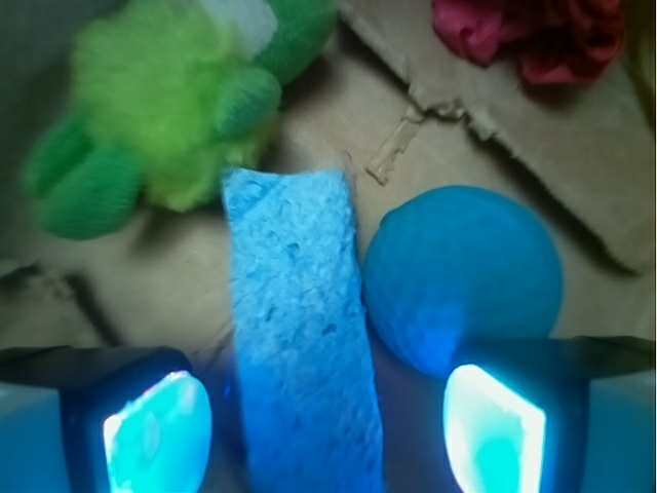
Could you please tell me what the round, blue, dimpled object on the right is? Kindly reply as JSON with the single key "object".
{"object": "ball"}
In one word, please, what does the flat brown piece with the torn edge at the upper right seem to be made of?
Cardboard
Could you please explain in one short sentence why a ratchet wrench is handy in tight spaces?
It can keep turning a fastener with short back-and-forth swings, without being lifted off each time.
Please tell me the depth of the darker blue ball at (464, 269) as seen from the camera.
5.8 cm
How far off is the blue sponge at (299, 329) from whoever took this picture?
6.1 cm
Please report the distance between the lens and point (418, 422).
8.0 cm
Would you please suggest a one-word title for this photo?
Assortment
